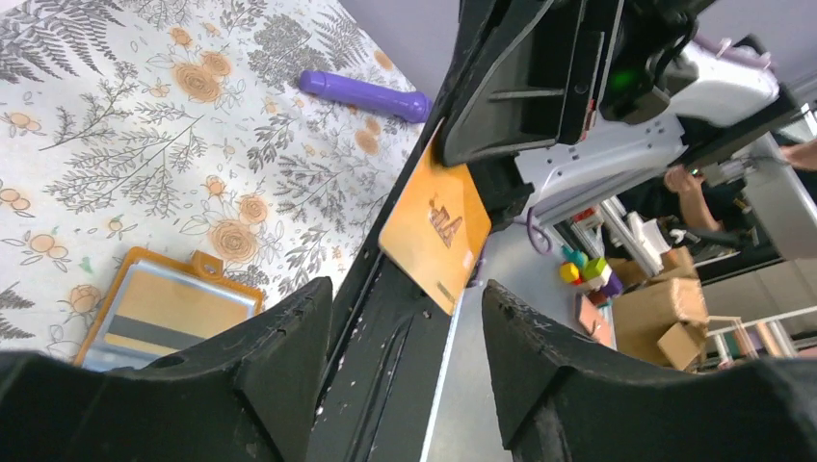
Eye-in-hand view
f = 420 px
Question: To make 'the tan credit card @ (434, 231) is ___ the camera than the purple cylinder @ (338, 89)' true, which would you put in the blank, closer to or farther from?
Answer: closer to

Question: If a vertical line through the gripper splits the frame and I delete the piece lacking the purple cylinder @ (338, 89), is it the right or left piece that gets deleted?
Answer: right

